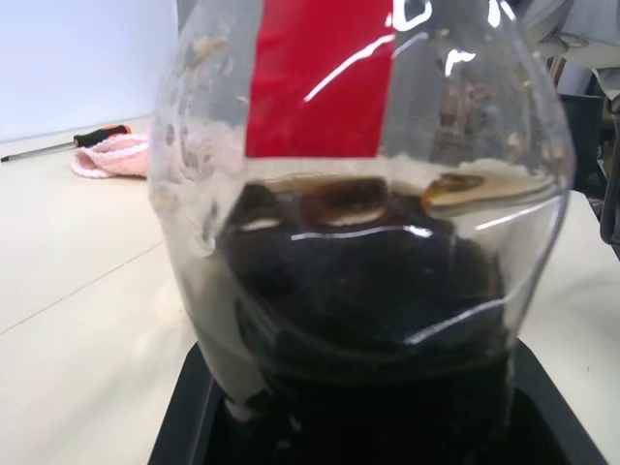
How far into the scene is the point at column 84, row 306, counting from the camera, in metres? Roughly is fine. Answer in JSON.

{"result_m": 0.26}

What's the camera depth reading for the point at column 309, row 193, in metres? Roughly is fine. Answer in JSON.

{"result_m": 0.19}

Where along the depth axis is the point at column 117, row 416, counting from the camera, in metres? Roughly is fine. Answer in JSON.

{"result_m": 0.19}

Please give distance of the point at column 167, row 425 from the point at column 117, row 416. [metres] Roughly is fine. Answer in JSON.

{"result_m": 0.15}

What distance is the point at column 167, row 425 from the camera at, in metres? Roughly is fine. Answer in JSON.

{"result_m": 0.07}

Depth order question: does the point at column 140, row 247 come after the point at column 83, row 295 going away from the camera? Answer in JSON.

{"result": true}

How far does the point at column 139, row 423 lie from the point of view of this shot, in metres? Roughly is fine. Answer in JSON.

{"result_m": 0.19}

